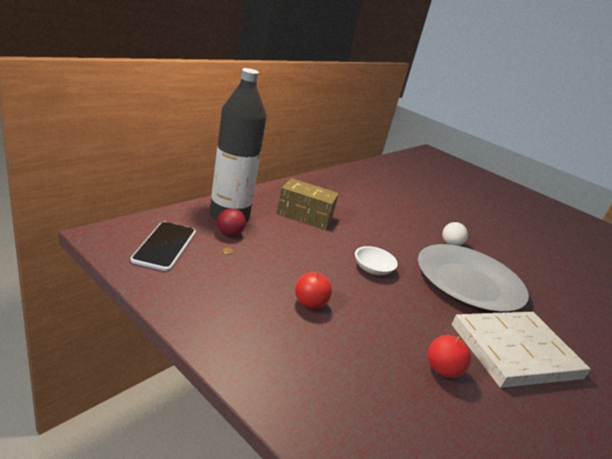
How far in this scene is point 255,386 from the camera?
2.102ft

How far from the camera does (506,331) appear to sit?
826 millimetres

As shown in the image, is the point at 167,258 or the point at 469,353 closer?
the point at 469,353

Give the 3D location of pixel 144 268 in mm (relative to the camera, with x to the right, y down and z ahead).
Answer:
(-278, 67, 813)

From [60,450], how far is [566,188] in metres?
4.359

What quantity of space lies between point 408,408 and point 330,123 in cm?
113.9

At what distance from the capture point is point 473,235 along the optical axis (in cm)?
120.0

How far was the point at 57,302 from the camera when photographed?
114.3 centimetres

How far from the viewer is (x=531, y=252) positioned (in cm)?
118.5

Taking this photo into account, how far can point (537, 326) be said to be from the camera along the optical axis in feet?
2.824

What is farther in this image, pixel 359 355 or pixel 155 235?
pixel 155 235

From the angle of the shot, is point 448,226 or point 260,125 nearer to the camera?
point 260,125

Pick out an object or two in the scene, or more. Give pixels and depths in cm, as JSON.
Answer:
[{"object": "bowl", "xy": [375, 260], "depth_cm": 98.3}]

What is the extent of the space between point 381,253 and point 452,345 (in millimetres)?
308

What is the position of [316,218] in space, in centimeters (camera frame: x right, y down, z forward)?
(2.3, -2.5, 105.7)

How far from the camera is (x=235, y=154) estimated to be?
92.0cm

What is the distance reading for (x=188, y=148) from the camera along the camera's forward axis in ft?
3.987

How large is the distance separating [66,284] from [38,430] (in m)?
0.474
